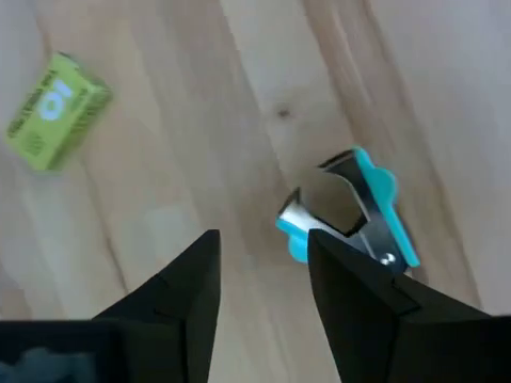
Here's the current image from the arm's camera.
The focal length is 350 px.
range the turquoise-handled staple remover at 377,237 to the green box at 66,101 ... 14.3cm
